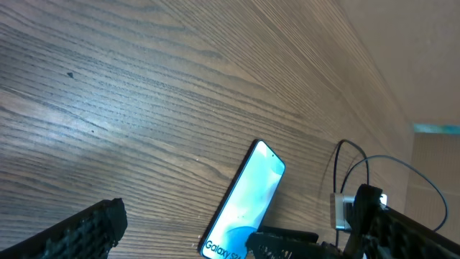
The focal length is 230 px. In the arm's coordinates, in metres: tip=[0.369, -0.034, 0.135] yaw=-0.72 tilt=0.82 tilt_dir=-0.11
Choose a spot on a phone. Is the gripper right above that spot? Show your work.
Phone: pixel (243, 207)
Spot straight below the gripper: (120, 163)
Error right in the picture ≈ 0.144 m
Error up in the picture ≈ -0.069 m
Picture right, in the arm's axes = (cos(yaw), sin(yaw)) = (cos(-0.72), sin(-0.72)) = (0.752, -0.659)
Picture up, in the arm's axes = (-sin(yaw), cos(yaw)) = (0.659, 0.752)
Move = error right · picture right + error up · picture up = 0.144 · (0.752, -0.659) + (-0.069) · (0.659, 0.752) = (0.063, -0.147) m
Goal = tip + move = (0.369, -0.034) + (0.063, -0.147) = (0.432, -0.181) m
Length of the move = √(0.063² + (-0.147)²) = 0.160 m
Lined up (within 0.02 m)? 0.160 ≥ 0.02, so no
